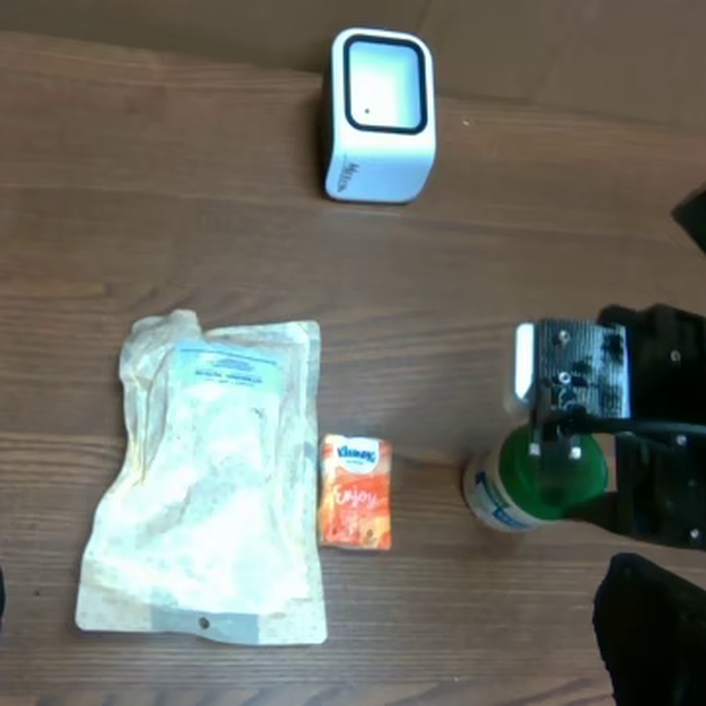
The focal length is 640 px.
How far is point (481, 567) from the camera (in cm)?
46.3
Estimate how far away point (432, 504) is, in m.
0.474
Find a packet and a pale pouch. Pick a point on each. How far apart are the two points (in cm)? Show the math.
Packet: pixel (353, 518), depth ≈ 43.0 cm
Pale pouch: pixel (201, 565), depth ≈ 40.3 cm
Offset across the image ≈ 10.2 cm
Depth offset = 43.0 − 40.3 = 2.7 cm
Distance = √(offset across the image² + depth offset²) = √(10.2² + 2.7²) = 10.6 cm
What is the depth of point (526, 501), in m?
0.410
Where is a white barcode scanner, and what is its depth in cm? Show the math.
Position in the image: (379, 79)
Edge pixels: (324, 115), (434, 115)
Span in the image = 434 − 324 = 110 px
Actual span ≈ 9.2 cm
Depth = focal length × actual span ÷ span in the image = 640 × 9.2 ÷ 110 = 53.5 cm
